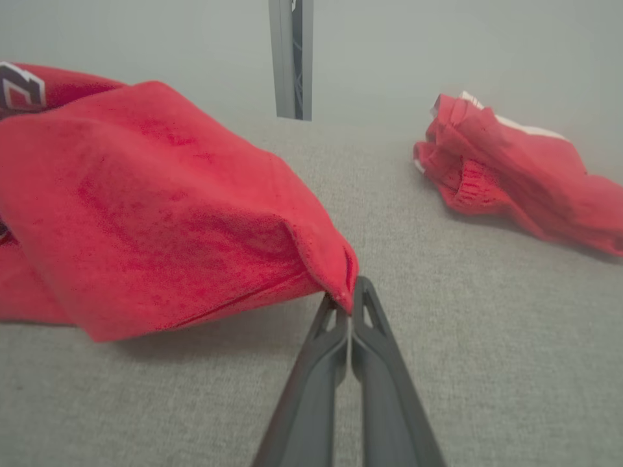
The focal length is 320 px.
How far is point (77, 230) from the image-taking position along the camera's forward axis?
0.121 metres

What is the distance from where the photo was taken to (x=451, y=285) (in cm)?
16.7

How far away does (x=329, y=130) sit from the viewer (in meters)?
0.329

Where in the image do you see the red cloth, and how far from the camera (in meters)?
(143, 207), 0.112 meters

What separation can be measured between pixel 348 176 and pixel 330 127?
0.103 metres

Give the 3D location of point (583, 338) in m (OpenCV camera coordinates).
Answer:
(0.138, 0.053, 0.145)

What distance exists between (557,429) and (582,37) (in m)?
0.629

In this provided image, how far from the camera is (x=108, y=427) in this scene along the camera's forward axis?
0.383ft

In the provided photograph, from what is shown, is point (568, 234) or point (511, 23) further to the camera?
point (511, 23)

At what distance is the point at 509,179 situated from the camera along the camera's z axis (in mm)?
194

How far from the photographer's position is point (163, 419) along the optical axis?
0.118 m

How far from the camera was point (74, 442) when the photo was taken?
0.372ft

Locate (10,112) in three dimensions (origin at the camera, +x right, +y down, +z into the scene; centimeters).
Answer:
(-13.4, -5.4, 15.4)

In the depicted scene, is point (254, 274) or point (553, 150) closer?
point (254, 274)

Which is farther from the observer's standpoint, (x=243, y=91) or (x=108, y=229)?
(x=243, y=91)

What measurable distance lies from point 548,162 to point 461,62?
43.7cm

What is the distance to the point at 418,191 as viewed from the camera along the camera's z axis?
0.789 ft

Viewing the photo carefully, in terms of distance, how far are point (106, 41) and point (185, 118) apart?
0.655 m
